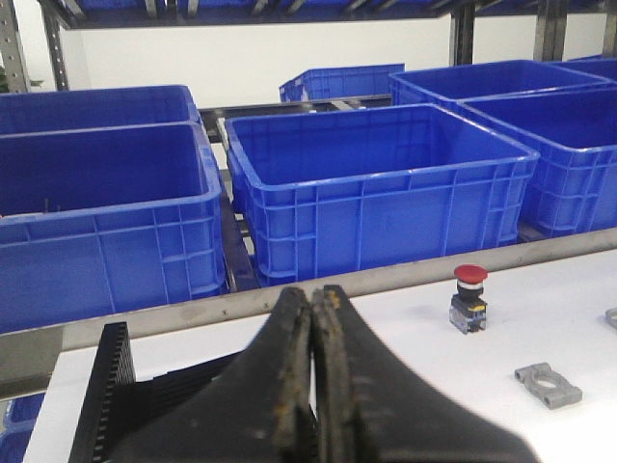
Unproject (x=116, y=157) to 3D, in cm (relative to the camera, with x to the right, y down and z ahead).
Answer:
(-33.1, -9.0, 81.5)

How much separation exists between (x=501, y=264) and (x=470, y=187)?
0.154 metres

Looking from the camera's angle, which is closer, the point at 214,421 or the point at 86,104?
the point at 214,421

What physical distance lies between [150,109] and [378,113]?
1.733 feet

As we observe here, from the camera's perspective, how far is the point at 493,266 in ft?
2.449

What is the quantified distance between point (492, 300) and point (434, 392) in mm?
639

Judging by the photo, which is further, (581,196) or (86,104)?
(86,104)

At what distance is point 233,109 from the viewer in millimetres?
1517

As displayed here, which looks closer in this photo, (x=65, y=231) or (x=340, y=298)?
(x=340, y=298)

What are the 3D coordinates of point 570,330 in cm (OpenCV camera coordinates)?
(32.0, 14.7, 58.4)

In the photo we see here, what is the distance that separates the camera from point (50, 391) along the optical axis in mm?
520

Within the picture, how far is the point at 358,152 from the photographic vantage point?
946 millimetres

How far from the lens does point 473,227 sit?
0.718 meters

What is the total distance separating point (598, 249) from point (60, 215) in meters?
0.807

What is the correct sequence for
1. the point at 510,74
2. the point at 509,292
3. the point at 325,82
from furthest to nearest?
the point at 325,82, the point at 510,74, the point at 509,292

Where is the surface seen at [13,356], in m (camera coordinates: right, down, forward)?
(-0.359, 0.177, 0.578)

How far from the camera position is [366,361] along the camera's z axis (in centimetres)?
8.3

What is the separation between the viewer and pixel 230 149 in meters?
0.743

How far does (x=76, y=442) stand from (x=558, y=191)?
0.715 m

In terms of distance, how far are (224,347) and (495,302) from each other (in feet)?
1.211

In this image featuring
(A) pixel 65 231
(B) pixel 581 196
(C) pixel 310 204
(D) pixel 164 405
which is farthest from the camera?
(B) pixel 581 196

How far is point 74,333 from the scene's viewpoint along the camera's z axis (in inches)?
23.23

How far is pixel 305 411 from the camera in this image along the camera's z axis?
0.084 m
